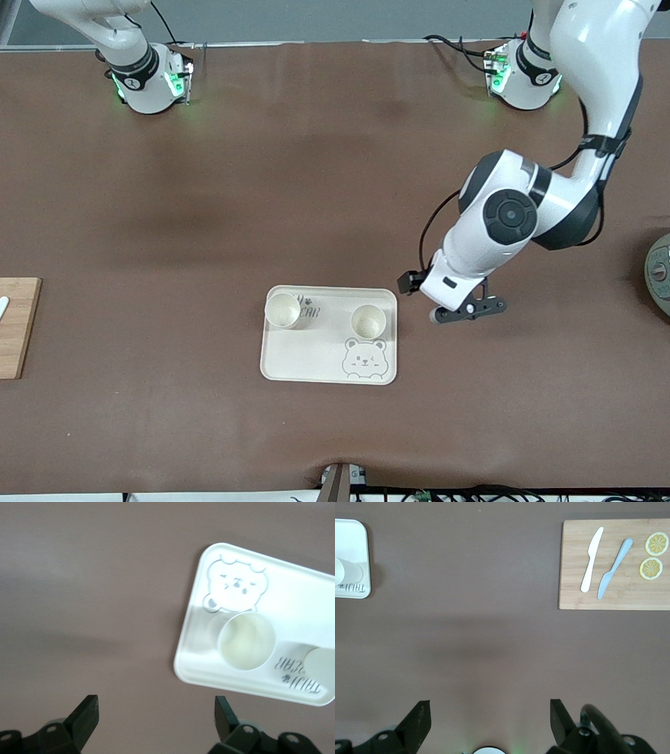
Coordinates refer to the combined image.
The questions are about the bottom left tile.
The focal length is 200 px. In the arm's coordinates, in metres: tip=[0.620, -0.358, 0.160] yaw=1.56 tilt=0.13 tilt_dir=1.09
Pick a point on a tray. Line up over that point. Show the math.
Tray: pixel (293, 601)
Going straight down, the gripper lands at: (150, 654)
Error right in the picture ~ 0.238 m
Error up in the picture ~ 0.079 m
Picture right, in the arm's axes = (cos(yaw), sin(yaw)) = (cos(1.56), sin(1.56)) = (0.011, 1.000)
Picture up, in the arm's axes = (-sin(yaw), cos(yaw)) = (-1.000, 0.011)
Move = error right * picture right + error up * picture up = 0.238 * (0.011, 1.000) + 0.079 * (-1.000, 0.011) = (-0.076, 0.239) m
Target = tip + move = (0.620, -0.358) + (-0.076, 0.239) = (0.544, -0.119) m
Distance to move = sqrt((-0.076)**2 + 0.239**2) = 0.251 m
Lined up before moving (within 0.02 m)? 0.251 >= 0.02, so no
